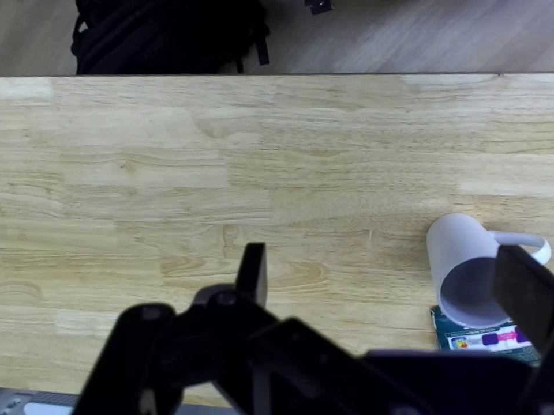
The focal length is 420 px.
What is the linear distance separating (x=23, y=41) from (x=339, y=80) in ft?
3.837

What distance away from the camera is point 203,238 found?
0.586 metres

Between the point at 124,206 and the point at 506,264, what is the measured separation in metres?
0.530

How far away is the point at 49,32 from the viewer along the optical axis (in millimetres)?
1243

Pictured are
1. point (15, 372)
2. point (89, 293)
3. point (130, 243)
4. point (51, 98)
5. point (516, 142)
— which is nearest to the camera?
point (516, 142)

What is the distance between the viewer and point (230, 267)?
23.46 inches

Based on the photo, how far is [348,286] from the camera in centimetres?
57.2

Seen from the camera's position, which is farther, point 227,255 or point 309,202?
point 227,255

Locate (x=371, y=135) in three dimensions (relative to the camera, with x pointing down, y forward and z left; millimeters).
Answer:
(-85, 494, -112)

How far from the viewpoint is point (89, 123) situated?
55.5 centimetres

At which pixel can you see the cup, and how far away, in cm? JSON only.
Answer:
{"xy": [454, 242], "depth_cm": 43.0}

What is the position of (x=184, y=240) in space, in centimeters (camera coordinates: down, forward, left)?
(4.5, 59.3, 12.6)

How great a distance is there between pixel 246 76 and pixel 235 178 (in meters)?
0.127

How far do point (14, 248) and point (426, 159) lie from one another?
598mm

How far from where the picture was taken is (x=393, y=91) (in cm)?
47.2

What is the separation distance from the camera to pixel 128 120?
54.4cm

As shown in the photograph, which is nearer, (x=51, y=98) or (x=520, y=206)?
(x=520, y=206)

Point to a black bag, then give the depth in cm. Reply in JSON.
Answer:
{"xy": [168, 34], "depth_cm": 75.8}

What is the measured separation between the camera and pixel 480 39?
1.038 meters
